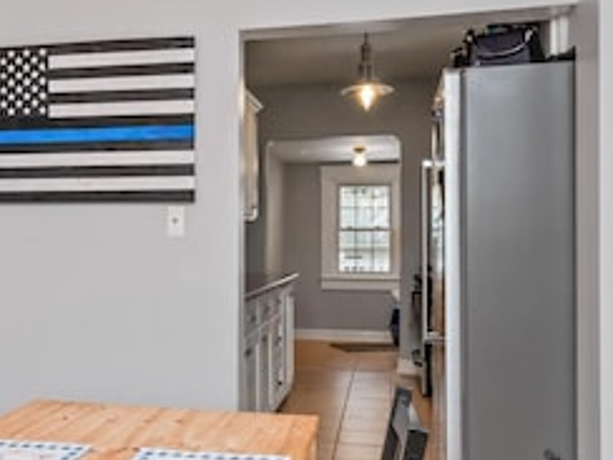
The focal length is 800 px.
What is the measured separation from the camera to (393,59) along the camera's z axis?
6.62m

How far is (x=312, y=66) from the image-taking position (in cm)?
680

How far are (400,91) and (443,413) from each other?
453cm

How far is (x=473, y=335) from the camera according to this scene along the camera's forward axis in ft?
10.5

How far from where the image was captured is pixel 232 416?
212cm

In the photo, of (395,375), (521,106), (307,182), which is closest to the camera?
(521,106)

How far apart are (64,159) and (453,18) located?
168 centimetres

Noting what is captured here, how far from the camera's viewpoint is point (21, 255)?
11.2ft

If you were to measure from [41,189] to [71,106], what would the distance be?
380 mm

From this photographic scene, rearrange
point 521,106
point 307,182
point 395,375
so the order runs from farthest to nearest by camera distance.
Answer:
point 307,182 > point 395,375 > point 521,106

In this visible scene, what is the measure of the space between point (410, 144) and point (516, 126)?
4264 millimetres

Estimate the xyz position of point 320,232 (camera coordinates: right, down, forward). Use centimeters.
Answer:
(12, 4, 976)

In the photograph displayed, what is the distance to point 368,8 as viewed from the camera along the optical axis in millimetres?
3287

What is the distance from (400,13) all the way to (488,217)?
858mm

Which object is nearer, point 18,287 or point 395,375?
point 18,287

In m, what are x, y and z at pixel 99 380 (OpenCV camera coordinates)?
(-0.90, 0.65, 3.35)

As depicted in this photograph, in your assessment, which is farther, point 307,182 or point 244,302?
point 307,182

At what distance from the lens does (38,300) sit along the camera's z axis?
3396 millimetres

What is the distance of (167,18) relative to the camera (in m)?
3.38

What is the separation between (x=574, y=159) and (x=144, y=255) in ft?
5.58

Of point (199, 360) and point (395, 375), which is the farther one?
point (395, 375)

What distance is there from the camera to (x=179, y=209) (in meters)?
3.34

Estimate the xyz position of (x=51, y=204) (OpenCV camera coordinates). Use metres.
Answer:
(-1.11, -0.11, 3.39)
